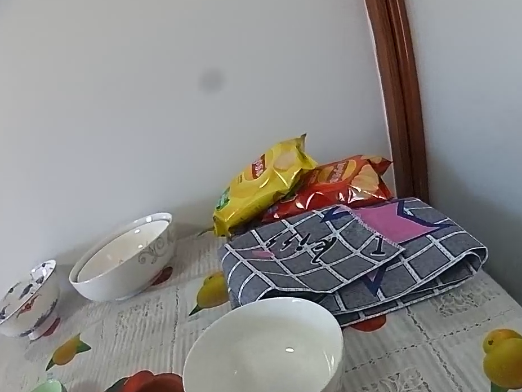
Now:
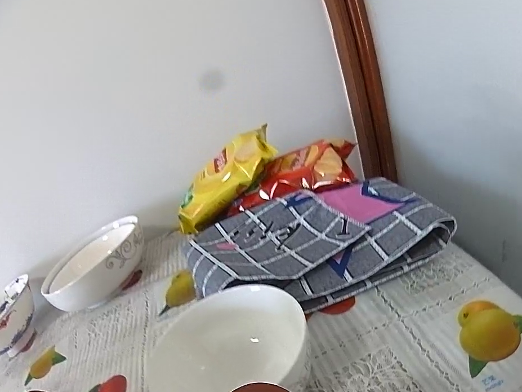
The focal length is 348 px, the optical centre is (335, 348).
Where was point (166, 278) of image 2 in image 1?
[197, 278]
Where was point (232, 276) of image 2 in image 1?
[271, 286]
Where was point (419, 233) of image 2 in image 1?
[452, 259]
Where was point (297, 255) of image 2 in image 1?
[332, 270]
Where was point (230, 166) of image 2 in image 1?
[268, 173]
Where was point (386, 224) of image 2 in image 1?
[420, 247]
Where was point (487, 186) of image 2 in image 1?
[517, 215]
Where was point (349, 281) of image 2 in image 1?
[382, 299]
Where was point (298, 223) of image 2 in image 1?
[334, 237]
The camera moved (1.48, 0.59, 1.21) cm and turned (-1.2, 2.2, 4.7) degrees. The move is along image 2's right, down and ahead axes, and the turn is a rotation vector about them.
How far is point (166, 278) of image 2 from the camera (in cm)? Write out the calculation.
Match in image 1: (197, 278)
Lens distortion: too large to triangulate
Estimated depth ≈ 41.8 cm
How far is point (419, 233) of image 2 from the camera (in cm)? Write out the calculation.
Match in image 1: (452, 259)
Lens distortion: too large to triangulate
Estimated depth ≈ 29.9 cm
